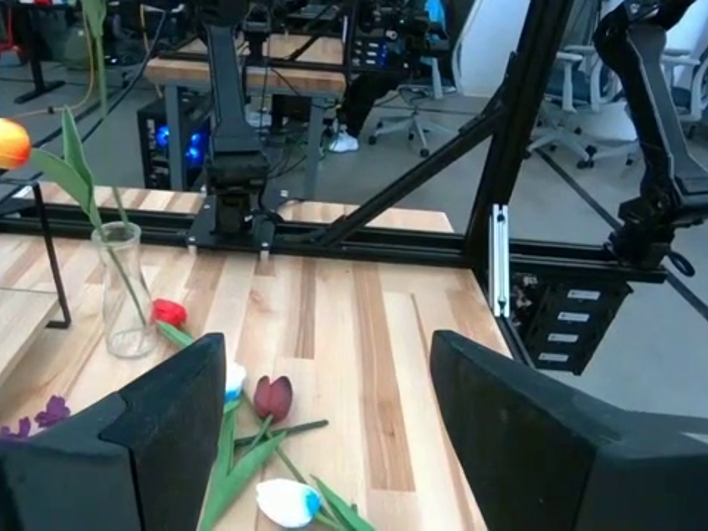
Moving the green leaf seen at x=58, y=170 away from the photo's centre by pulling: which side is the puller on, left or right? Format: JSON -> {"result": "left"}
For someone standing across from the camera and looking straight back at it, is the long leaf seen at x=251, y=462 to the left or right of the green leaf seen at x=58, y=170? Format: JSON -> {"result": "left"}
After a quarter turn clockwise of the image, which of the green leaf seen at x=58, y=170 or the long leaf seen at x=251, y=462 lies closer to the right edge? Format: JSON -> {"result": "the green leaf"}
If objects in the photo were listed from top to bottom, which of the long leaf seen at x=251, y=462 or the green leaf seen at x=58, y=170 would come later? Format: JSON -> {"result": "the long leaf"}
